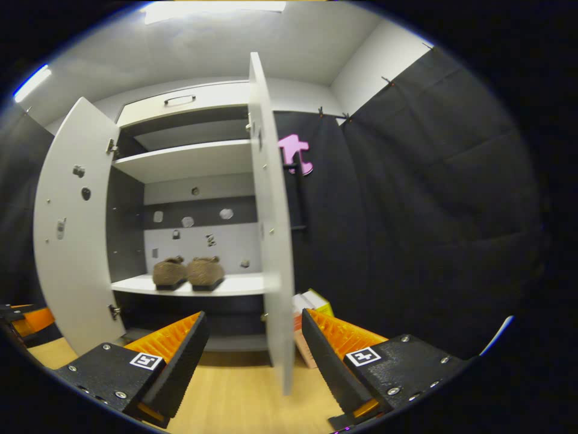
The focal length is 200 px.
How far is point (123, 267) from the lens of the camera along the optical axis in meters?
0.457

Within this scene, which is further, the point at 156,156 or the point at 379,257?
the point at 379,257

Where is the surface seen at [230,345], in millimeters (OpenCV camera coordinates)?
(-146, 418, 415)

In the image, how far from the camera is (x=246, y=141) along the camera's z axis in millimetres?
538

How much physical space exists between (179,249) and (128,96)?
7.587ft

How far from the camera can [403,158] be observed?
792mm

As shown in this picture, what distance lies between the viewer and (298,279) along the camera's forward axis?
92.4cm

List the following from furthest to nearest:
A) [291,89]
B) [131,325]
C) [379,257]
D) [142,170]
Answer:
[291,89], [379,257], [142,170], [131,325]

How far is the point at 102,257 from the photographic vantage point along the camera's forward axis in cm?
33.9

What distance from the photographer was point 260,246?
2.495 feet

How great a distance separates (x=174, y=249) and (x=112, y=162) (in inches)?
18.46

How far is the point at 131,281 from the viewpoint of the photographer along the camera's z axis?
1.463ft

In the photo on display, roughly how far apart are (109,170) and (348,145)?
4.154 feet

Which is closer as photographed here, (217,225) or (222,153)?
(222,153)

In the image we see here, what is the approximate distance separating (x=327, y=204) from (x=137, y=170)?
913 millimetres

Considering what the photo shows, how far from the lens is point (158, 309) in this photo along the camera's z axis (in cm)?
59.1

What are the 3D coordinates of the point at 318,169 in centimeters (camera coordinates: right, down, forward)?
(17.4, -30.7, 106.1)

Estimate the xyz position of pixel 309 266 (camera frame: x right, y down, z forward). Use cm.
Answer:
(10.9, 28.0, 94.6)

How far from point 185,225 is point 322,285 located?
74.1cm

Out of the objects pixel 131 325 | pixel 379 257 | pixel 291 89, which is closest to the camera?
pixel 131 325

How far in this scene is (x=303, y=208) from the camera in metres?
0.991

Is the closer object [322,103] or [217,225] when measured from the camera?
[217,225]

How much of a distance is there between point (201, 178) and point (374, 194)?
891 mm
